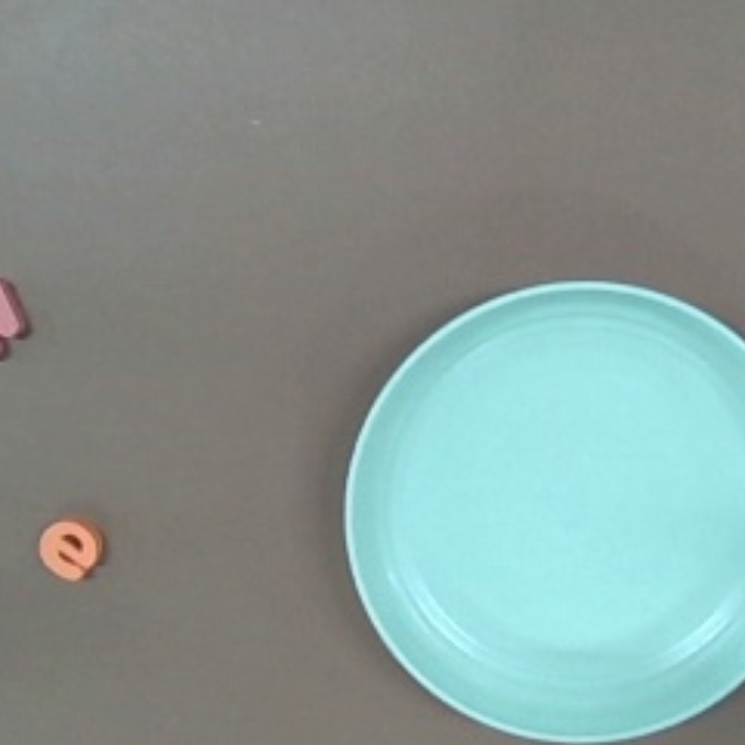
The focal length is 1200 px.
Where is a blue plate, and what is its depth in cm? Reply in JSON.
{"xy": [582, 496], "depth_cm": 51.7}
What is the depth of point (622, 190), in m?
0.497
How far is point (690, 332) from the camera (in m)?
0.491
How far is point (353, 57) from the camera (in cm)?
48.9
